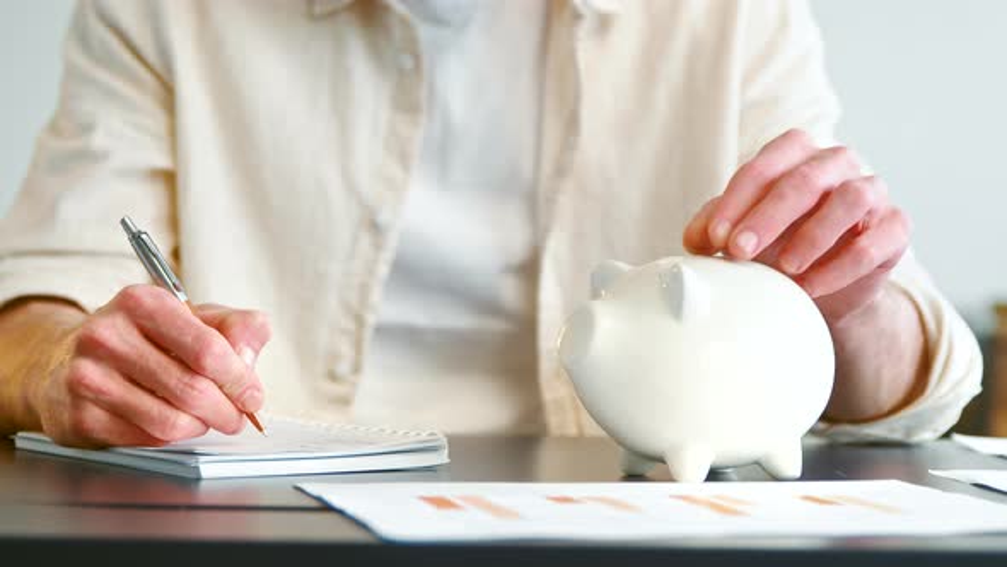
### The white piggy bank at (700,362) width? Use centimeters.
about 10.7 centimeters

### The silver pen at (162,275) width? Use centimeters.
about 1.1 centimeters

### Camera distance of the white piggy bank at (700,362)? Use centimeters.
about 99.0 centimeters

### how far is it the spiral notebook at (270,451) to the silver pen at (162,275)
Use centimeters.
about 16.0 centimeters

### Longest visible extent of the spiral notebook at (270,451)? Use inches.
about 8.4 inches

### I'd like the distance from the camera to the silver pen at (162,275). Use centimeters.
about 114.0 centimeters

